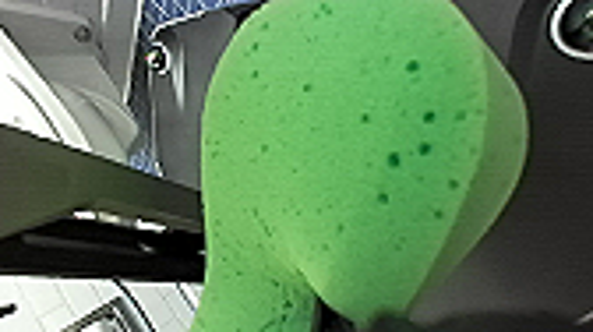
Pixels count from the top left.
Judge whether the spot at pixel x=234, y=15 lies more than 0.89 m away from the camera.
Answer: no
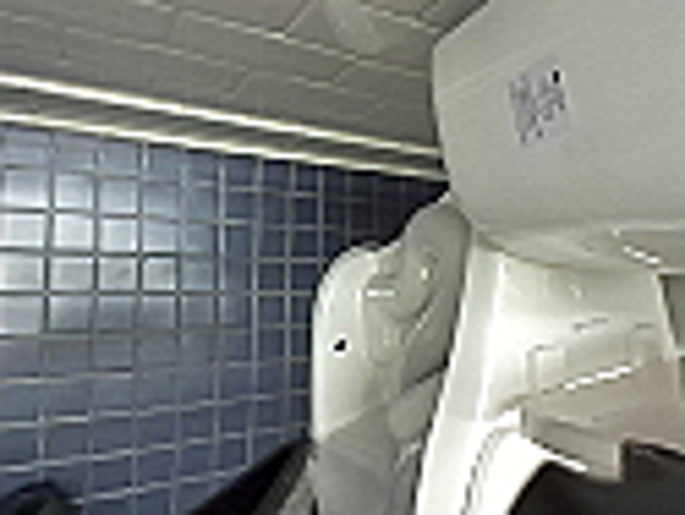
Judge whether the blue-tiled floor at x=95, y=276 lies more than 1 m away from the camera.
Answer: no
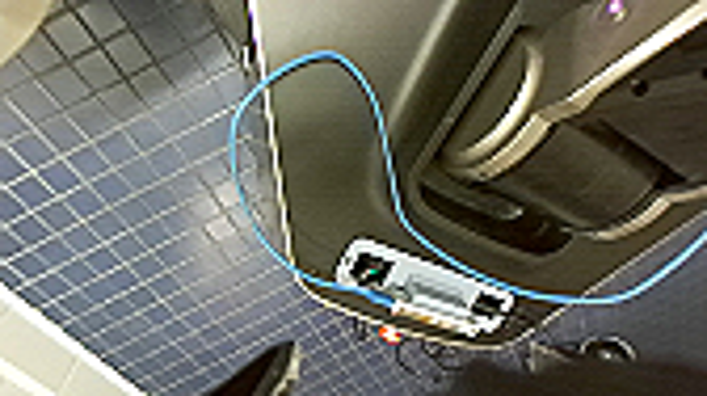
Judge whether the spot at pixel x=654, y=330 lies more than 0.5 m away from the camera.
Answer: yes
